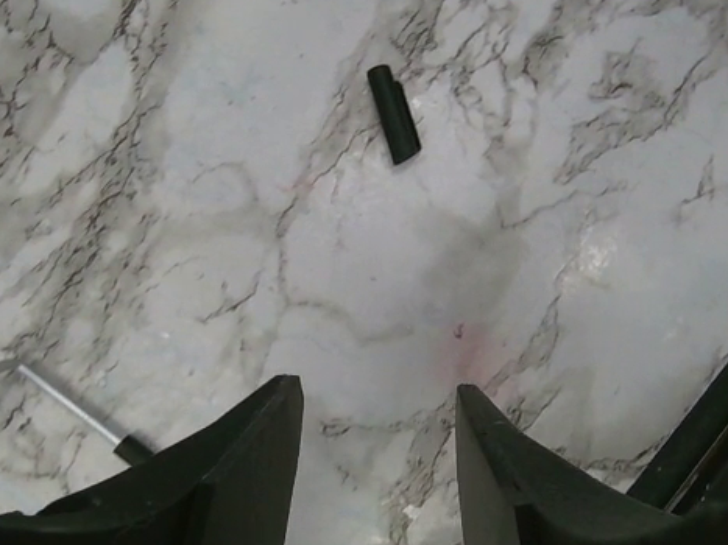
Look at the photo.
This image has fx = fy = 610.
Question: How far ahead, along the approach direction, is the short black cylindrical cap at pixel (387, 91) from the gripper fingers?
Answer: 161 mm.

